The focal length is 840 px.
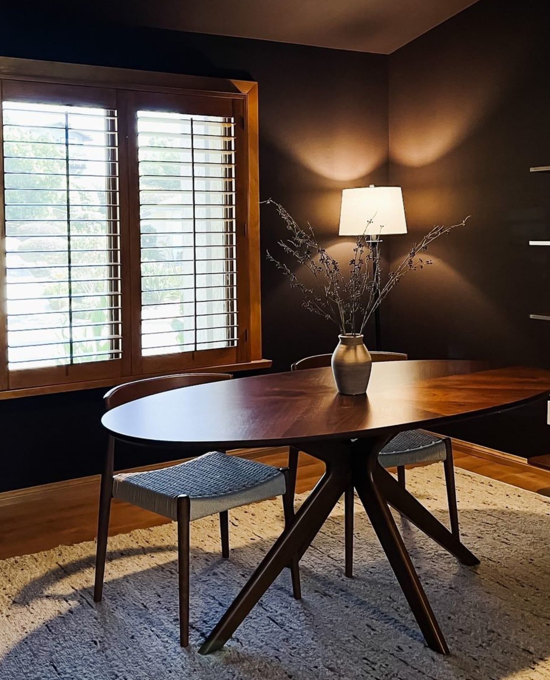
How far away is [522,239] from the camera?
4293 millimetres

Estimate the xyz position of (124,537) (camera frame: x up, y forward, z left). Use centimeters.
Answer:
(-81, 347, 62)

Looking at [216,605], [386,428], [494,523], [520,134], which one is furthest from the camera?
[520,134]

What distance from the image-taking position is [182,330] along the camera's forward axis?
424cm

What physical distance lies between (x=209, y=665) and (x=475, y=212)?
116 inches

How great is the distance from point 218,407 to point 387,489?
0.70m

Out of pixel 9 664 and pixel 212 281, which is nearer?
pixel 9 664

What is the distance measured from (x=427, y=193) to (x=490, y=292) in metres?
0.74

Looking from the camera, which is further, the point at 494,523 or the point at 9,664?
the point at 494,523

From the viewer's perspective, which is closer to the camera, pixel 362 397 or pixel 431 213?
pixel 362 397

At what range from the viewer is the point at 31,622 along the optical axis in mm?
2751

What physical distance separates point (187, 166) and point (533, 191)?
5.75 feet

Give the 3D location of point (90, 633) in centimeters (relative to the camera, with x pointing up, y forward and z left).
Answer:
(-92, 267, 58)

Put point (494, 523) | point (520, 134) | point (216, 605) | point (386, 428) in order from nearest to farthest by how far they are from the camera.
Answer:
point (386, 428) → point (216, 605) → point (494, 523) → point (520, 134)

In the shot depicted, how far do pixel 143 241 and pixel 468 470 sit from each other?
203cm

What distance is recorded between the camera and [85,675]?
2.42 metres

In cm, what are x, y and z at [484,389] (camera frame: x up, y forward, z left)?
(-17, 280, -70)

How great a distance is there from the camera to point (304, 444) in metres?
2.71

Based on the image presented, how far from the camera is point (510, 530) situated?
3488 millimetres

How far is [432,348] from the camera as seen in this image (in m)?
4.90

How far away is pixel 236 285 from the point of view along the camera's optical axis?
14.5 ft

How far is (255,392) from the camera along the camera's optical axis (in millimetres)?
2855

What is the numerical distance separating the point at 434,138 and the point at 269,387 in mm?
2424
